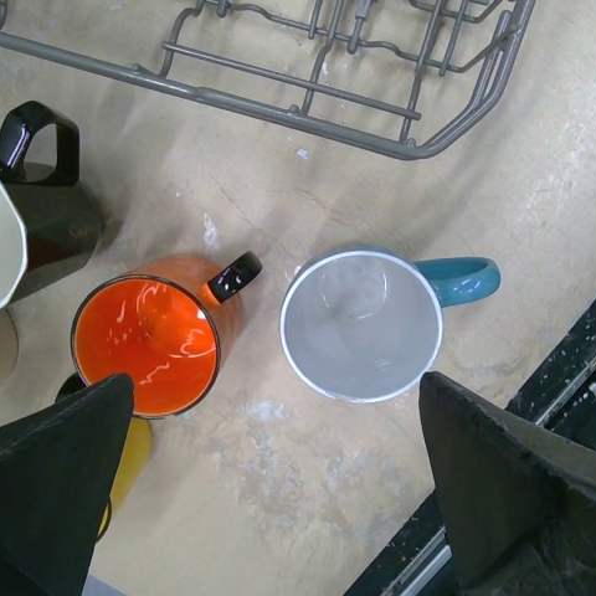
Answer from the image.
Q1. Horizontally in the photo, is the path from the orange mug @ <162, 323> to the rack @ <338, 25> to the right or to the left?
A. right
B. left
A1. A

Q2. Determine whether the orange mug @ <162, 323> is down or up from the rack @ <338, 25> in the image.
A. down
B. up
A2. A

